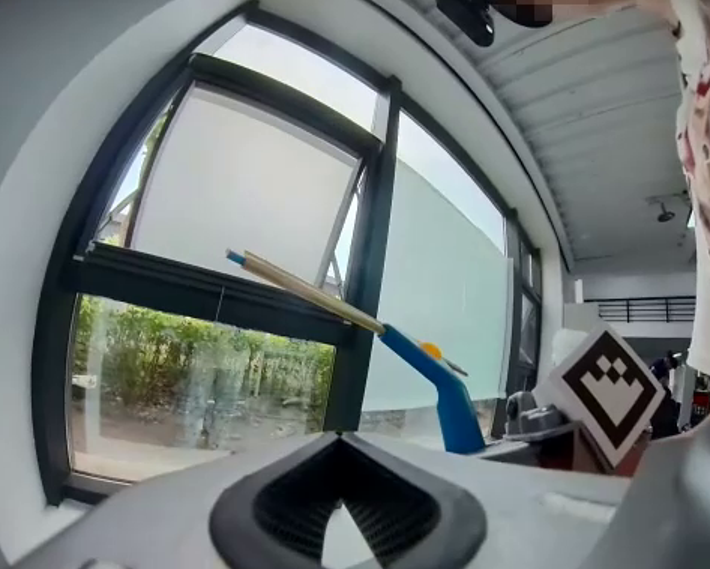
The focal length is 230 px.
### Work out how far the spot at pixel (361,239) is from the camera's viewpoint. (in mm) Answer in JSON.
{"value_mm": 850}

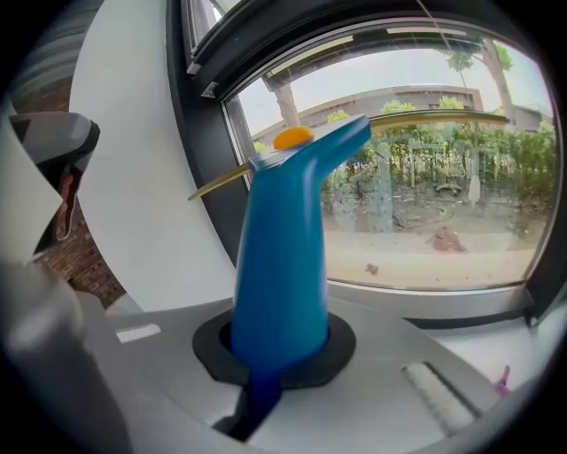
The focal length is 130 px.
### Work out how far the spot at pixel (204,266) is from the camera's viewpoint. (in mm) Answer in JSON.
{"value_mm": 308}

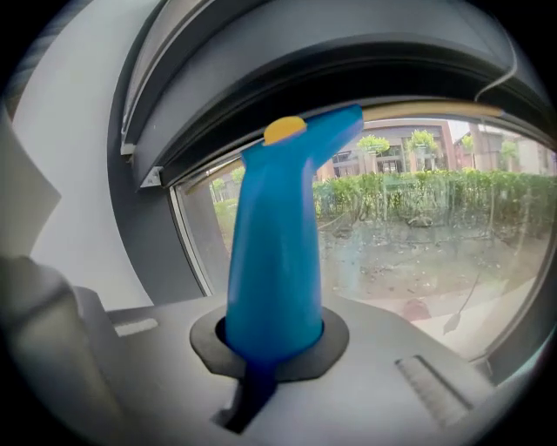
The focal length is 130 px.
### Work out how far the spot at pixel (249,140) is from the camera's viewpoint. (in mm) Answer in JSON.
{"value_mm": 118}

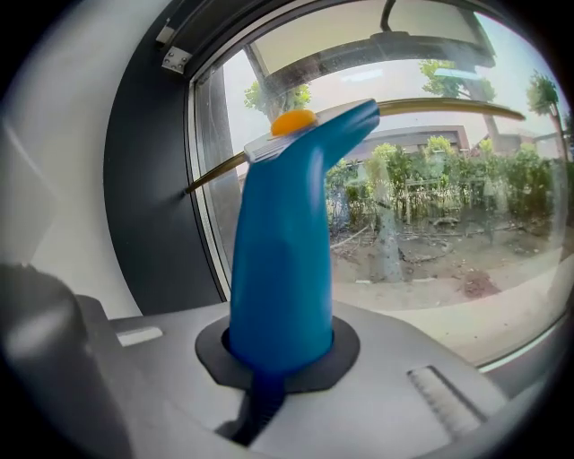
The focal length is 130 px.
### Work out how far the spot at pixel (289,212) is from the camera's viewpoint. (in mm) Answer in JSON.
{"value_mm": 53}

